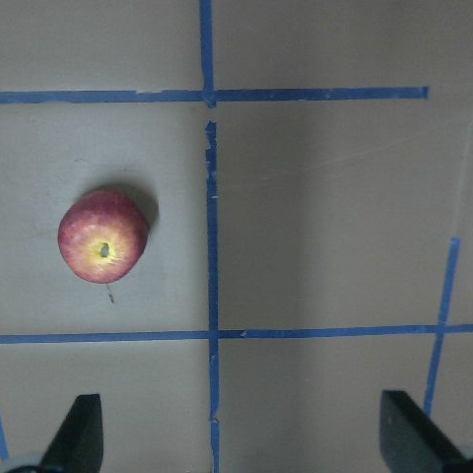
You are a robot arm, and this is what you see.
> Work out how much the end effector should move sideways and vertically to point at the red apple near (102,232). Measure in centimetres. A rough figure will do. Return JSON. Use signs: + is right and down.
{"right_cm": -9, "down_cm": -4}
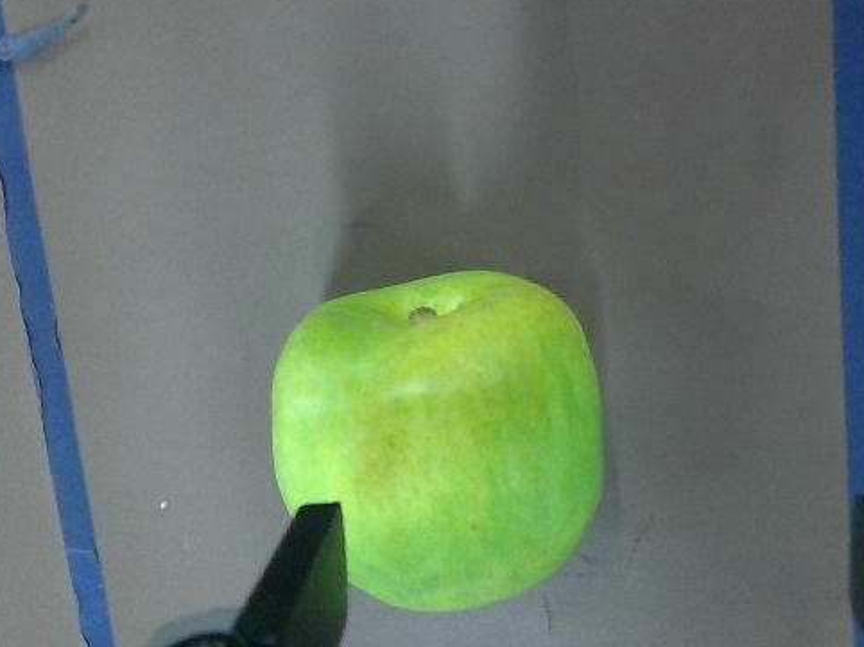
> Work out how much the end effector should move sideways and vertically to point at the apple. Measure in centimetres. A rough figure will do. Return JSON. Use signs: + is right and down.
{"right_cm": -4, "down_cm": 0}
